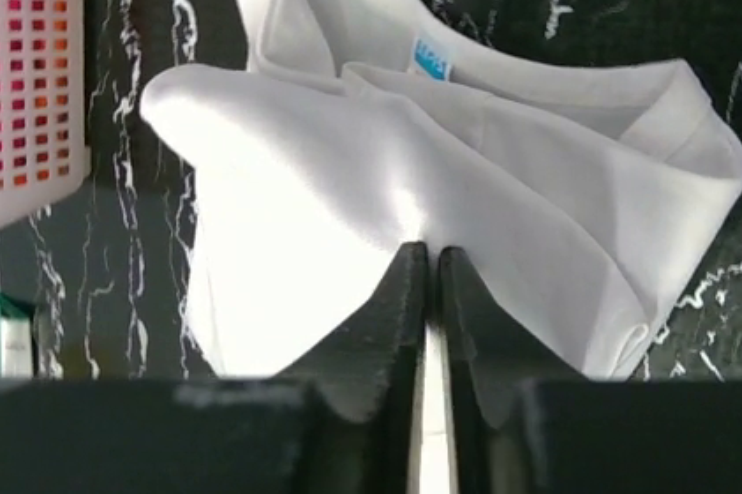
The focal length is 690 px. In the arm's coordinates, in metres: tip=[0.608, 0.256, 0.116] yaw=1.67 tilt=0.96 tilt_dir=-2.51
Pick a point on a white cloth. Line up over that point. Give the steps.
White cloth: at (452, 168)
Where the gripper would land: (575, 219)
Gap right in the image ~ -0.004 m
Gap up in the image ~ 0.020 m
Image right, in the arm's axes = (cos(yaw), sin(yaw)) = (cos(1.67), sin(1.67)) = (-0.099, 0.995)
Image up, in the arm's axes = (-sin(yaw), cos(yaw)) = (-0.995, -0.099)
Move = gap right * image right + gap up * image up = -0.004 * (-0.099, 0.995) + 0.020 * (-0.995, -0.099) = (-0.020, -0.006) m
Goal = tip + move = (0.608, 0.256) + (-0.020, -0.006) = (0.588, 0.250) m
Distance to move = sqrt((-0.020)**2 + (-0.006)**2) = 0.021 m
Lined up before moving (within 0.02 m)? 0.021 >= 0.02, so no
